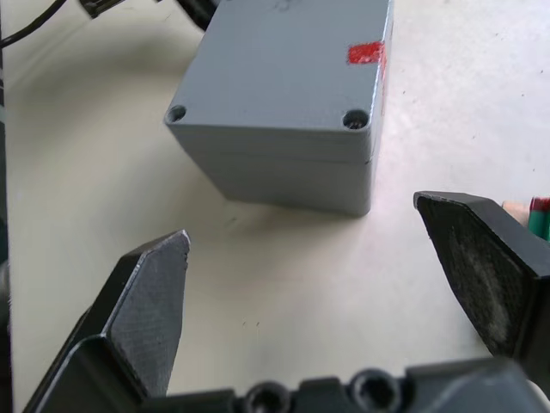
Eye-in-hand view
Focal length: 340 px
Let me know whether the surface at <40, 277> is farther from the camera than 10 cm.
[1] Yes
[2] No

1

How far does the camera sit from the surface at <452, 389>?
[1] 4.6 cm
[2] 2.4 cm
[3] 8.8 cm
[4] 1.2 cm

1

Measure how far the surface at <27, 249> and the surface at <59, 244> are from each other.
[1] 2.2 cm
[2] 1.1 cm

1

